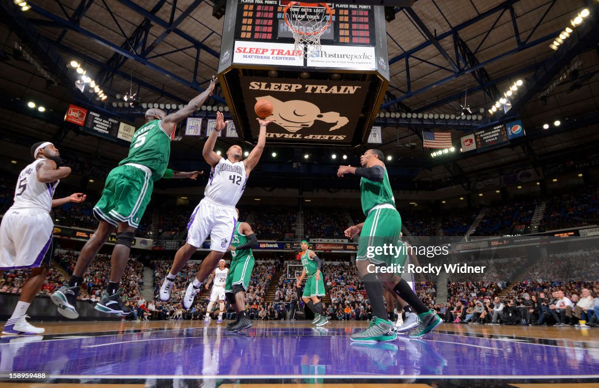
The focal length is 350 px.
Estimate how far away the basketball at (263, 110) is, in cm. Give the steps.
Opposite edges: (263, 99), (263, 119)
Physical size ~ 26.2 cm
Size in the image = 119 - 99 = 20 px
Distance = focal length * physical size / size in the image = 350 * 26.2 / 20 = 458.5 cm
